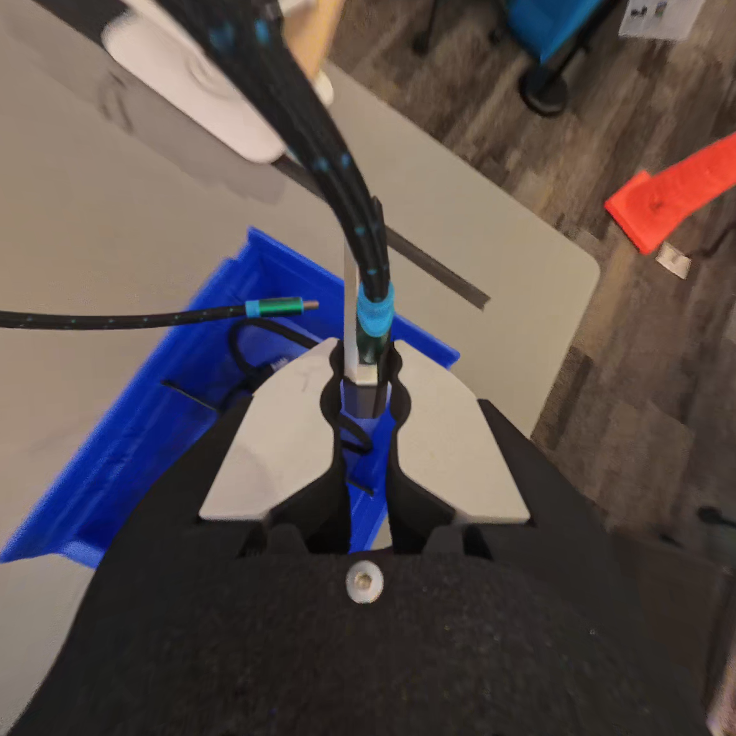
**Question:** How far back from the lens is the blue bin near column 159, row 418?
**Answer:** around 10.6 inches

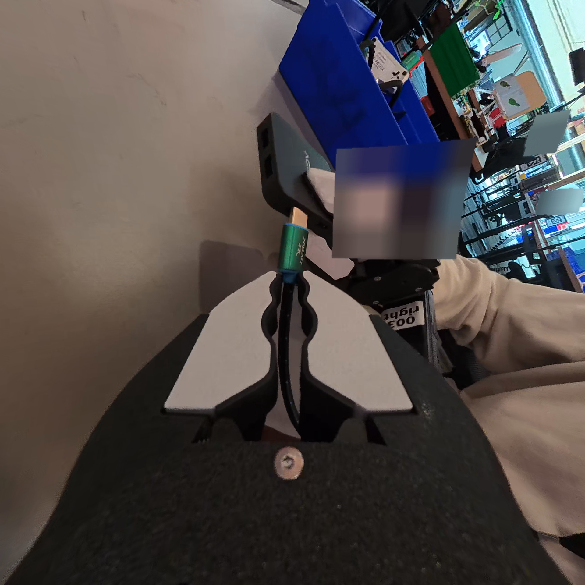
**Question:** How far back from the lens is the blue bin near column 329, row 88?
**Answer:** around 12.8 inches

